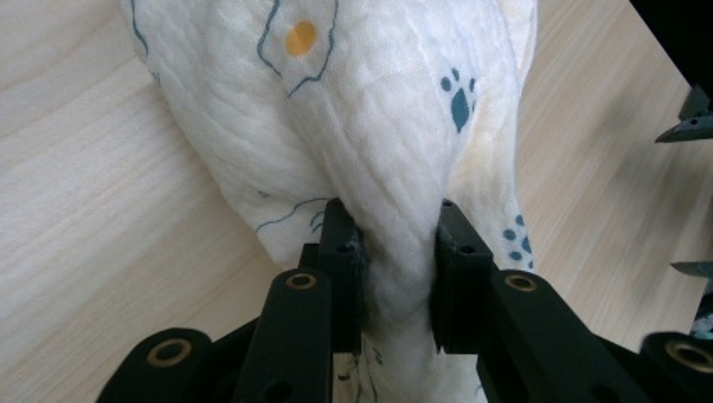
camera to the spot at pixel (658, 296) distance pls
253 mm
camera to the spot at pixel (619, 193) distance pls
256 mm
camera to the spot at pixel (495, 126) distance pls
104 mm
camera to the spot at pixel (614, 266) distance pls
242 mm
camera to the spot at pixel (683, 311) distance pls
260 mm
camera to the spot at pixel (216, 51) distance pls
87 mm
